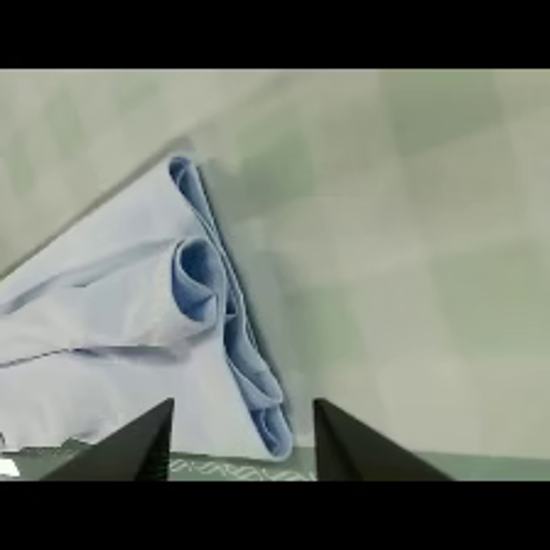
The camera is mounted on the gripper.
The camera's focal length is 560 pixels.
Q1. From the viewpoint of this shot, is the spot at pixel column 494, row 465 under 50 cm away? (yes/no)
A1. yes

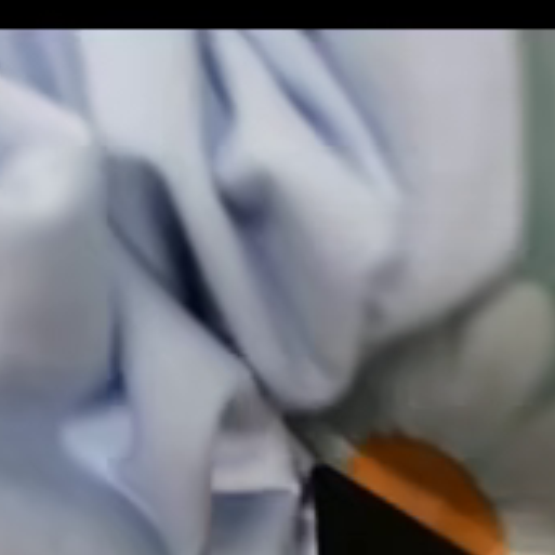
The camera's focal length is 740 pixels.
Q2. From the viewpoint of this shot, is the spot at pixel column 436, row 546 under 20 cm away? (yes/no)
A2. yes

